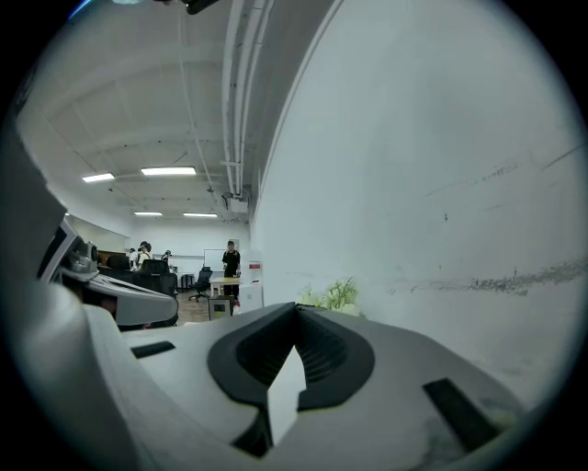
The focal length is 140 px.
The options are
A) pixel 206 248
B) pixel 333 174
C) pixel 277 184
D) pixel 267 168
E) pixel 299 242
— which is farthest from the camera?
pixel 206 248

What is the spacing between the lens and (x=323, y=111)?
1.368 ft

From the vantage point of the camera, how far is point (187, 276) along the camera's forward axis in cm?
538.9

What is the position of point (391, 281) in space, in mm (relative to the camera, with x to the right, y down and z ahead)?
(171, 84, 210)

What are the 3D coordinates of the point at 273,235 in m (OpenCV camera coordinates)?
(-0.189, 0.019, 1.200)

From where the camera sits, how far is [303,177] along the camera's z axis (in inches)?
23.42

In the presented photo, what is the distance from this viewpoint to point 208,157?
2937 millimetres

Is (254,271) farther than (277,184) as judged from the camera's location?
Yes

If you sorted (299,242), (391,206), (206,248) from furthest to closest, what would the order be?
(206,248) → (299,242) → (391,206)

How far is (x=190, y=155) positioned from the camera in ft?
9.19

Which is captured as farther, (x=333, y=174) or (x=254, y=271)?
(x=254, y=271)

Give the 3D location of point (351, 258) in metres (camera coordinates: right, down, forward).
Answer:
(0.134, 0.060, 0.313)

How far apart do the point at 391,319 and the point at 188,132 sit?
3.92 m

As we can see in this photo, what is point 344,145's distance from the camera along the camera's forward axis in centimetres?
32.9

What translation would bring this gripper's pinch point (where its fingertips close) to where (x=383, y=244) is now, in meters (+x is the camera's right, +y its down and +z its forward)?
(0.172, -0.033, 0.126)

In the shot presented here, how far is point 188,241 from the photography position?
5639 millimetres

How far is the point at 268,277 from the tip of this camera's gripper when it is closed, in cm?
139.1

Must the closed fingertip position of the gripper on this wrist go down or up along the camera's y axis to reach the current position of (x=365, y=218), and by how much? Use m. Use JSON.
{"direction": "up", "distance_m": 0.085}

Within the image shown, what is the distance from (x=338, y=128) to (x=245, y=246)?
6684 mm

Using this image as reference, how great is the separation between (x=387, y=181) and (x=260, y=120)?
286.2 cm

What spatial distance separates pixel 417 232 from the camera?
0.17 m

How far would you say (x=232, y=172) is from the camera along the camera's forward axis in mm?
2720

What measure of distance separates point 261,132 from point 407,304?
3.08 m

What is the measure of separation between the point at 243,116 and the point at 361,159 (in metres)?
1.87

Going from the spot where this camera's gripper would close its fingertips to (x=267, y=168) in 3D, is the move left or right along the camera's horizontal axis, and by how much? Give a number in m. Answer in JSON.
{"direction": "left", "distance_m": 0.333}

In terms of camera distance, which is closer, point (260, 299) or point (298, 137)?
point (298, 137)

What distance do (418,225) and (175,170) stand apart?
3853mm
